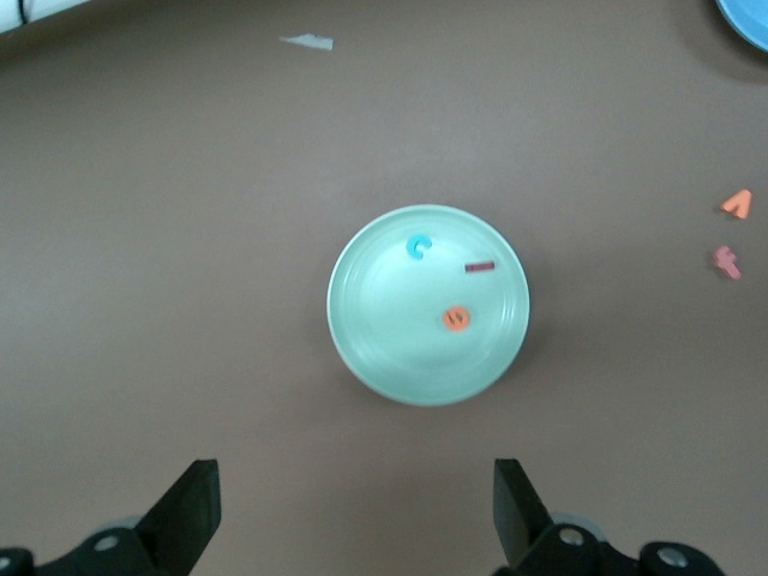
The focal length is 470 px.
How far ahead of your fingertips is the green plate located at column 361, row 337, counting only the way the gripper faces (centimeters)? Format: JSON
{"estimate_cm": 31.5}
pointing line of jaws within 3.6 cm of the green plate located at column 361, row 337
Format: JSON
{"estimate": true}
